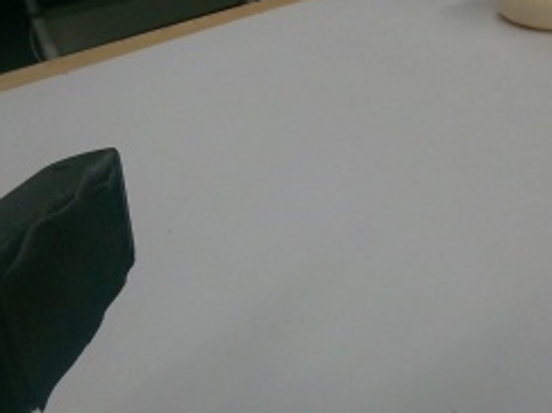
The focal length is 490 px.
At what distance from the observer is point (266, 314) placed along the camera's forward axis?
0.205 m

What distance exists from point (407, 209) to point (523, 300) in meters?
0.072

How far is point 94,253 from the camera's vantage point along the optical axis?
0.267 feet

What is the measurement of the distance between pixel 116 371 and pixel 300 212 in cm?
11.1

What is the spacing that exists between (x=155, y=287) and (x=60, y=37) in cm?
175.3

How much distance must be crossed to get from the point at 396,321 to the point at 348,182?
0.095 m

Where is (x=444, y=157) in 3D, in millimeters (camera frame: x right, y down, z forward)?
(97, -28, 276)

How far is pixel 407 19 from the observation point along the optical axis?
18.42 inches

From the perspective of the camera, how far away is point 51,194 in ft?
0.251

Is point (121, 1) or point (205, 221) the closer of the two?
point (205, 221)

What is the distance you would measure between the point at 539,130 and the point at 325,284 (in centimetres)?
17.9

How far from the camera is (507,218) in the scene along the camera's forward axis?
231 mm

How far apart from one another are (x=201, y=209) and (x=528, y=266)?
0.161 m

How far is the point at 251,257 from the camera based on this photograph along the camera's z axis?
230 mm

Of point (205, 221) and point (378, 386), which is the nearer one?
point (378, 386)

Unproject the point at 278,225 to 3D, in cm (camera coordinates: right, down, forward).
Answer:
(0.2, 0.9, 24.6)

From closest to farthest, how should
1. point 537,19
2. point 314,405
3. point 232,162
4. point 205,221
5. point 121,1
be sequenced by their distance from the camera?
point 314,405
point 205,221
point 232,162
point 537,19
point 121,1

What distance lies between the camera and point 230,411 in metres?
0.173

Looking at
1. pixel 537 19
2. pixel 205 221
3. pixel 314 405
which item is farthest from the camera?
pixel 537 19

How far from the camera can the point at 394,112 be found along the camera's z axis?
1.058ft

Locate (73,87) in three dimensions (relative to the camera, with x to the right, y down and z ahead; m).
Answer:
(-0.160, -0.096, 0.408)

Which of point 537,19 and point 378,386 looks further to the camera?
point 537,19

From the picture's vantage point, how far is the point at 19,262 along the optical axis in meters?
0.066
